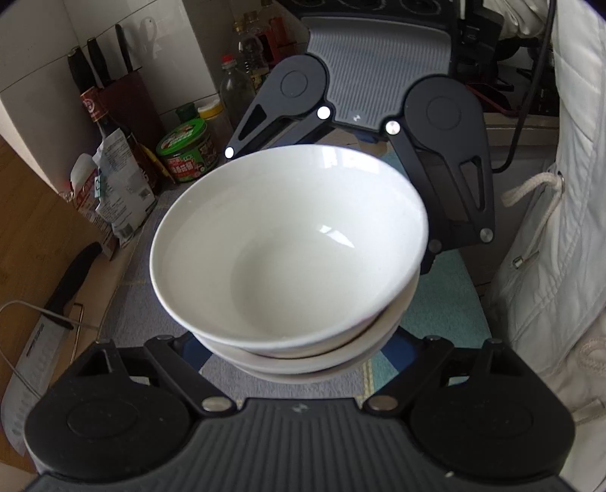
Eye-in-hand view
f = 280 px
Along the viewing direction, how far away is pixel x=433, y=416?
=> 0.051 m
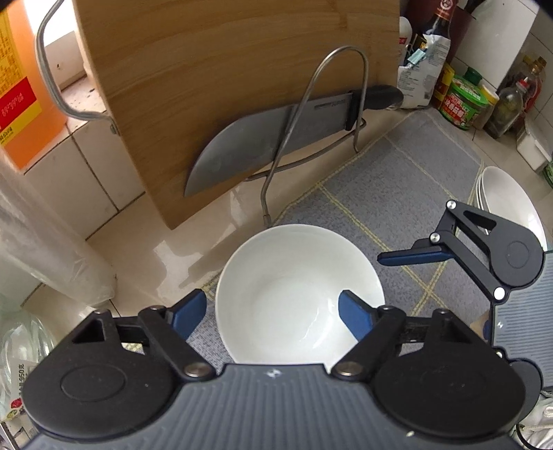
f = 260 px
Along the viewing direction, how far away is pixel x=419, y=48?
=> 0.282 m
